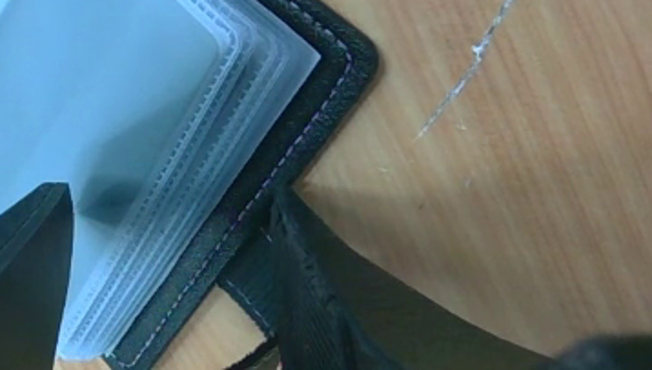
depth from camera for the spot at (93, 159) About 14.9 centimeters.
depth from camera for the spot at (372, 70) About 13.4 centimeters.
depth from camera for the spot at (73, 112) About 14.7 centimeters.
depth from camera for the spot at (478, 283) About 14.2 centimeters.
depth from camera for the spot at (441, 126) About 13.4 centimeters.
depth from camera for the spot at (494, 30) About 12.5 centimeters.
